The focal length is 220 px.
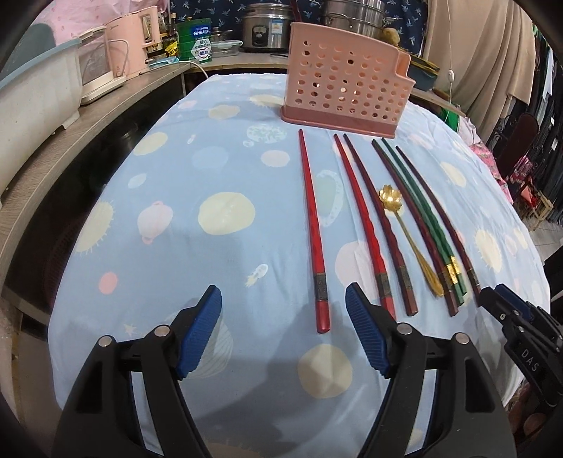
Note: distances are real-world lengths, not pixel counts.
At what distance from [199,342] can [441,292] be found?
0.170 meters

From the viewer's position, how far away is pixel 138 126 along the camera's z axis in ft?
1.530

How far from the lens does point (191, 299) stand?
12.6cm

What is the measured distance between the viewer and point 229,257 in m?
0.147

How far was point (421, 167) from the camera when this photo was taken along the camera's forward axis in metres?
0.245

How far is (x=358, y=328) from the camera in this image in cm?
9.6

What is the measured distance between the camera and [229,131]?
0.249 meters

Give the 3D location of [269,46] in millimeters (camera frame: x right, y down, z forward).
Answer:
(-52, -772, 677)

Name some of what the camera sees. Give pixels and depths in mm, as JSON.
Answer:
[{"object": "gold spoon", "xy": [408, 233], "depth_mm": 175}, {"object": "blue patterned cloth", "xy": [176, 197], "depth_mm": 177}, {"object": "pink perforated holder", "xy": [345, 92], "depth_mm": 235}]

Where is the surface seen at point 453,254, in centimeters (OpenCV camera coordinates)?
(16.4, 2.5, 15.8)

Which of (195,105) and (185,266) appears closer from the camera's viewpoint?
(185,266)

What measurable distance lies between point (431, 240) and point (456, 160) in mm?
255

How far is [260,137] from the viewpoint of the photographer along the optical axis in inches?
9.62

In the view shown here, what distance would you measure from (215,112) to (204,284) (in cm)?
26.4

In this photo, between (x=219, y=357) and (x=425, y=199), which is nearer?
(x=219, y=357)

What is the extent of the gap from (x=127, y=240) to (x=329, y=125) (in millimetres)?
278

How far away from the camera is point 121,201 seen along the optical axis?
0.561 feet

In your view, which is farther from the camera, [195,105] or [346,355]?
[195,105]
